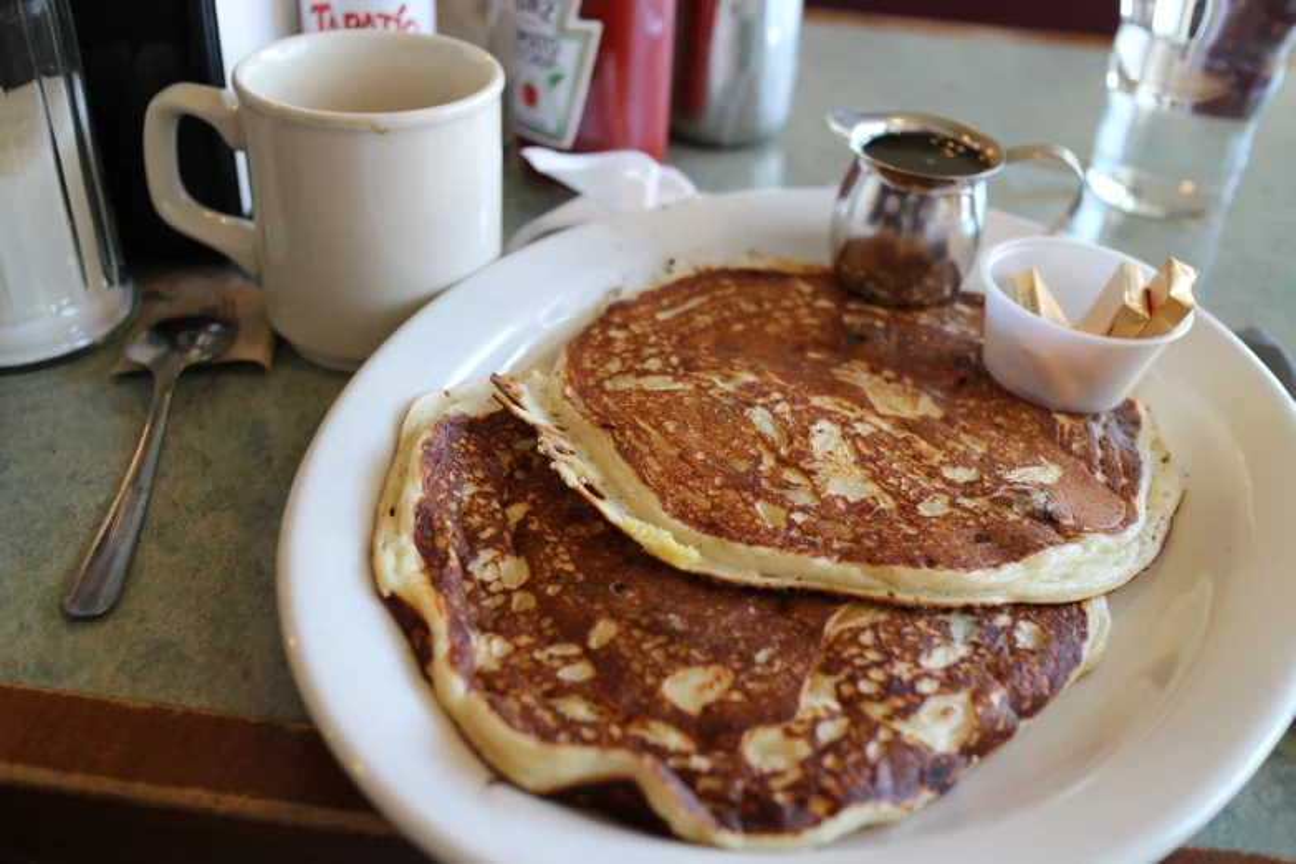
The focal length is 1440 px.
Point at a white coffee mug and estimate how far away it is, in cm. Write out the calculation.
Position in the image: (346, 179)
Edge pixels: (168, 222), (499, 139)
Size in the image = sqrt((499 - 168)**2 + (222 - 139)**2) = 341 px
Actual size ~ 10.4 cm
Distance from the camera = focal length * actual size / size in the image = 1440 * 10.4 / 341 = 43.9 cm
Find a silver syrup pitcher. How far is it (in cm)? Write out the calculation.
Position in the image: (921, 204)
Edge pixels: (835, 264), (1056, 144)
Size in the image = sqrt((1056 - 835)**2 + (264 - 144)**2) = 251 px
Actual size ~ 8.4 cm
Distance from the camera = focal length * actual size / size in the image = 1440 * 8.4 / 251 = 48.2 cm
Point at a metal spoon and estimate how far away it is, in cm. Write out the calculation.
Position in the image: (136, 487)
Edge pixels: (83, 616), (192, 315)
Size in the image = sqrt((192 - 83)**2 + (616 - 315)**2) = 320 px
Actual size ~ 9.2 cm
Distance from the camera = focal length * actual size / size in the image = 1440 * 9.2 / 320 = 41.4 cm
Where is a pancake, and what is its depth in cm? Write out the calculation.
Position in the image: (686, 656)
Edge pixels: (373, 556), (993, 750)
Size in the image = sqrt((993 - 373)**2 + (750 - 556)**2) = 650 px
Actual size ~ 15.9 cm
Distance from the camera = focal length * actual size / size in the image = 1440 * 15.9 / 650 = 35.2 cm
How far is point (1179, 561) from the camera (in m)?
0.401
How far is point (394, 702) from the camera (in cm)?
33.2
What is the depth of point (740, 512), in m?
0.390
